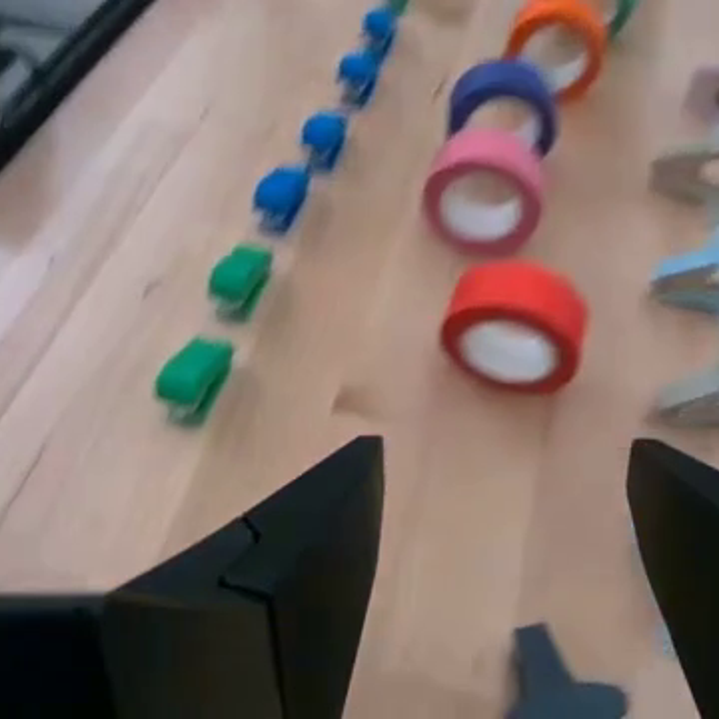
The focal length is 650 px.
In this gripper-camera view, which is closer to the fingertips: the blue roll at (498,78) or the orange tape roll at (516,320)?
orange tape roll

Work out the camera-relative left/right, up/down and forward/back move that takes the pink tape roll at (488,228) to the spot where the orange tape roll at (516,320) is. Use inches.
right by 0.3 / down by 2.1 / back by 3.1

